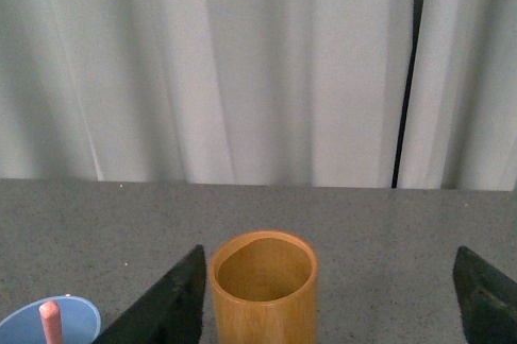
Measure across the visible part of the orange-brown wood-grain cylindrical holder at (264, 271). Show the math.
Real size ≈ 7.4 cm
Edges: (216, 321), (316, 321)
Size in the image = 316 − 216 = 100 px
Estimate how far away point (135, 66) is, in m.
0.583
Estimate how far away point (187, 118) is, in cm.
60.2
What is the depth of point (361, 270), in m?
0.486
